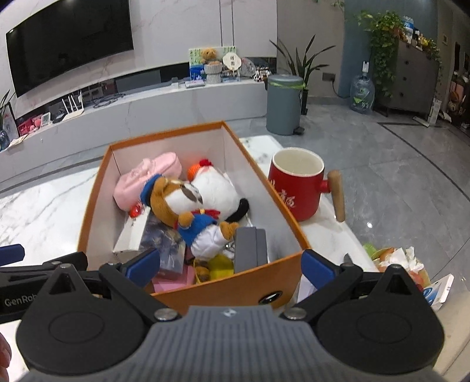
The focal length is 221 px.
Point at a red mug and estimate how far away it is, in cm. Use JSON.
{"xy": [300, 188], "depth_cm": 30.4}
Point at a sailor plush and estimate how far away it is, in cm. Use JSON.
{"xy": [191, 208], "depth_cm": 25.0}
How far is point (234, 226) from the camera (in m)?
0.248
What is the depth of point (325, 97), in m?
2.032
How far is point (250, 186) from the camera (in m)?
0.306
